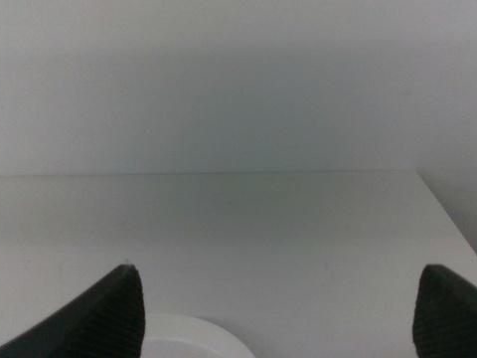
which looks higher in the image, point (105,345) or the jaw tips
The jaw tips.
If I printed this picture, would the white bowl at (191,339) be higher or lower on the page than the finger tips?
Lower.
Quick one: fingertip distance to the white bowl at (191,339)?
~27 cm.
